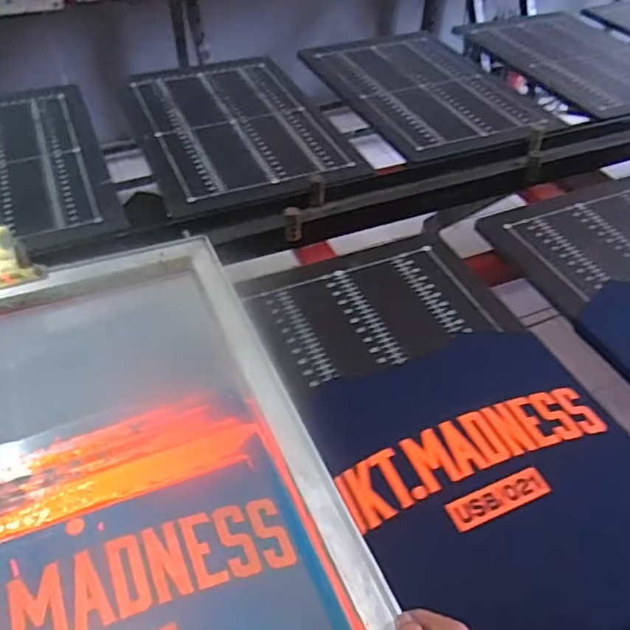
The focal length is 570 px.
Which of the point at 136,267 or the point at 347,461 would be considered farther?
the point at 136,267

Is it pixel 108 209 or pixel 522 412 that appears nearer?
pixel 522 412

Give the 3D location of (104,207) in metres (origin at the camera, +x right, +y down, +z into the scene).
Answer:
(-0.364, -0.186, 0.992)

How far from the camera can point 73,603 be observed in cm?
49.8

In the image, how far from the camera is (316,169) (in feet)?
3.52

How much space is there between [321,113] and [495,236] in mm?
490

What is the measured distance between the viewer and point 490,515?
618 mm

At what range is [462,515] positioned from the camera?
617 mm

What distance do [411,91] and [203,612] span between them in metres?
1.14

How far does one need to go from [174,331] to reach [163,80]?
82.6 cm

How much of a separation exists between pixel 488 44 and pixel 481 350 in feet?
3.36

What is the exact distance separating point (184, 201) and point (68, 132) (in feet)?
1.07

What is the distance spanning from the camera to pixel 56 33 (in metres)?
2.11

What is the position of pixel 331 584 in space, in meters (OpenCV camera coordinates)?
(0.015, 0.247, 0.526)

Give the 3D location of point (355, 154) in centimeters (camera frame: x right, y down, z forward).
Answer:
(8.0, -31.5, 112.7)

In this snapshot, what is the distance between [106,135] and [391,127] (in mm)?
1621

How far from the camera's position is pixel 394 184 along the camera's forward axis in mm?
1029

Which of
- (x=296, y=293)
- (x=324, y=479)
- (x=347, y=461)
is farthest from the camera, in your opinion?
(x=296, y=293)

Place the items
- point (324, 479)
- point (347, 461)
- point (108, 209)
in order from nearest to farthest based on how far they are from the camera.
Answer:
1. point (324, 479)
2. point (347, 461)
3. point (108, 209)

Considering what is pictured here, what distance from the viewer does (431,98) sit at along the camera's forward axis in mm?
1260

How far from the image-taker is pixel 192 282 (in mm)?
758

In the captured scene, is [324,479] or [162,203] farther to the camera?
[162,203]

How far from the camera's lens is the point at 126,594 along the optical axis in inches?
19.97
